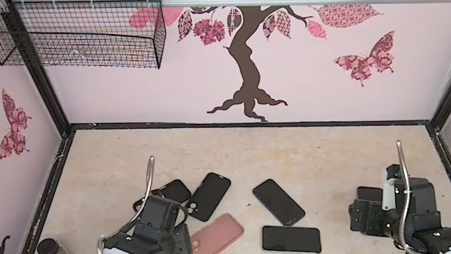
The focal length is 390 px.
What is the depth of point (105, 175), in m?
1.113
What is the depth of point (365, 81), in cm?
118.5
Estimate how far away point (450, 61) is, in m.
1.142
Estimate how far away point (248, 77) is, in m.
1.160
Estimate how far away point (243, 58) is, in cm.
111.6
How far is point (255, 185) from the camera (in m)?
1.091
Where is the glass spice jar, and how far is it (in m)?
(50, 252), 0.858 m
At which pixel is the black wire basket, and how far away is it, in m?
(123, 35), 0.821 m
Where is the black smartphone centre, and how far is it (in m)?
(269, 192), 1.082 m
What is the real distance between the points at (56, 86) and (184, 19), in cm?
43.8
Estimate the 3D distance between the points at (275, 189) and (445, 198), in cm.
46.2
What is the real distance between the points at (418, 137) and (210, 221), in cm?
70.3
